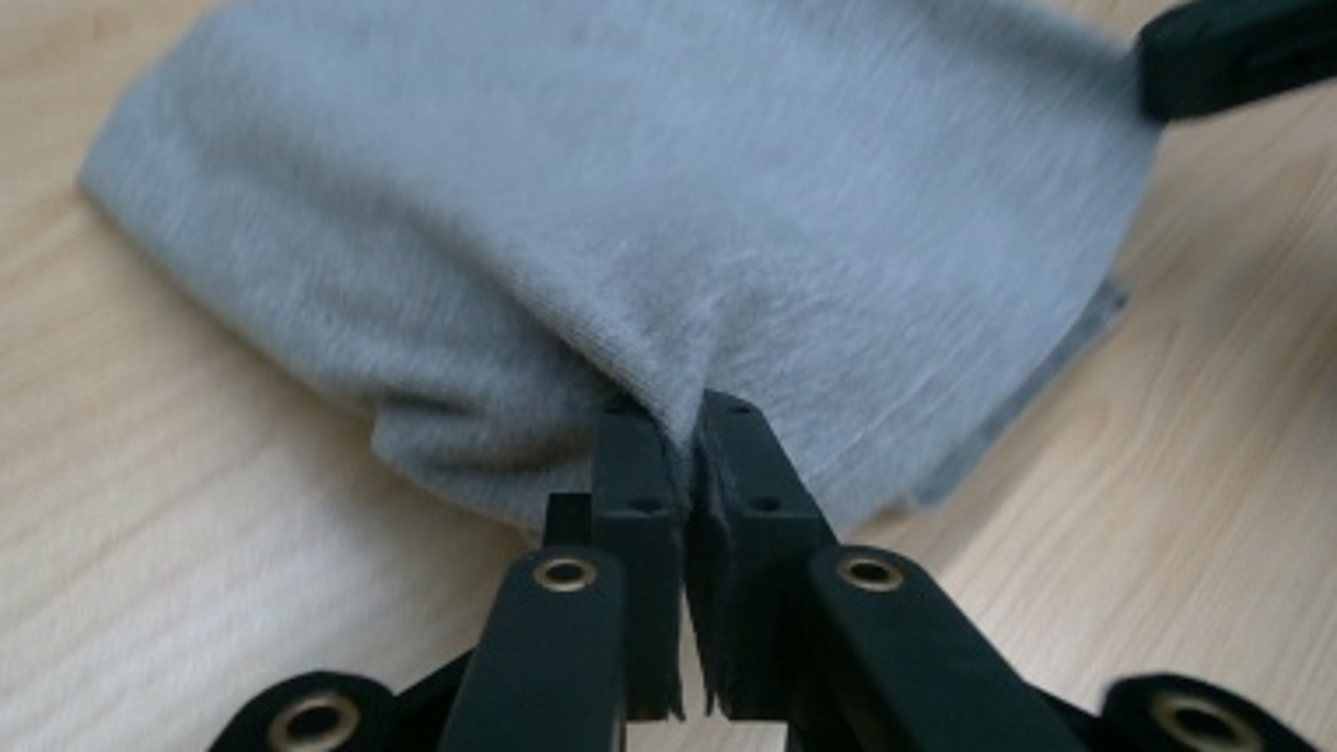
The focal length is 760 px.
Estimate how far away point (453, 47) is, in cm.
19.5
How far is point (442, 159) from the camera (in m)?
0.167
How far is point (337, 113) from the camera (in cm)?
17.4
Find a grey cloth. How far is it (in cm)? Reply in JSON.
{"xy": [526, 201], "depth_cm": 16.0}
